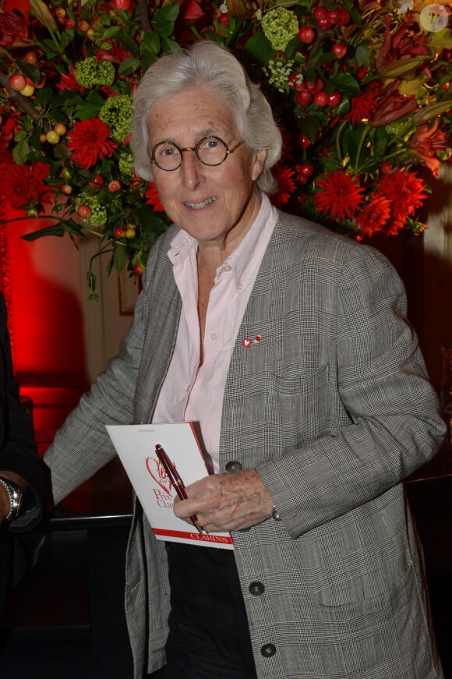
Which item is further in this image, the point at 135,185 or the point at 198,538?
the point at 135,185

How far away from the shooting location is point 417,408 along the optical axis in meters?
1.27

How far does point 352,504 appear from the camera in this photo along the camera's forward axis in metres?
1.28

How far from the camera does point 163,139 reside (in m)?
1.41

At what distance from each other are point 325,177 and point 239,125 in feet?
1.12

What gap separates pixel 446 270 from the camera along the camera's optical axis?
10.7ft

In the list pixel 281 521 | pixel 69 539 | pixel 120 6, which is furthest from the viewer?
pixel 69 539

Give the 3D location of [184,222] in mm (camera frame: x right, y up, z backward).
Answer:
(-75, 209, -1438)

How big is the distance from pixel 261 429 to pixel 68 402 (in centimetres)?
369

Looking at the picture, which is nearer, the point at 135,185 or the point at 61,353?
the point at 135,185

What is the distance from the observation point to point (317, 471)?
127cm

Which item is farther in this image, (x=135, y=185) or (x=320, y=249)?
(x=135, y=185)

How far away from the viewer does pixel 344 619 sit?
4.31ft

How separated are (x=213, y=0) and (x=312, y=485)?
1.02 m

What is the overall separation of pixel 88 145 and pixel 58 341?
3680 millimetres

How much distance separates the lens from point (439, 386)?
2768mm

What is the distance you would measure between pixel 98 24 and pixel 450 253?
6.62 ft

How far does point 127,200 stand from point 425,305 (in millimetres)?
1873

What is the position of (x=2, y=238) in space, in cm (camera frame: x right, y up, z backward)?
(-128, 58, -459)

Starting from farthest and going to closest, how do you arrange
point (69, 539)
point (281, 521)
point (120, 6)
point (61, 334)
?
point (61, 334)
point (69, 539)
point (120, 6)
point (281, 521)

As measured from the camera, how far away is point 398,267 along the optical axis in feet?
11.3

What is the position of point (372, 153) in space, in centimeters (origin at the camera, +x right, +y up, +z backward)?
(32, 41, -176)

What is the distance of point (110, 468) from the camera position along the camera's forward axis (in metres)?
2.06
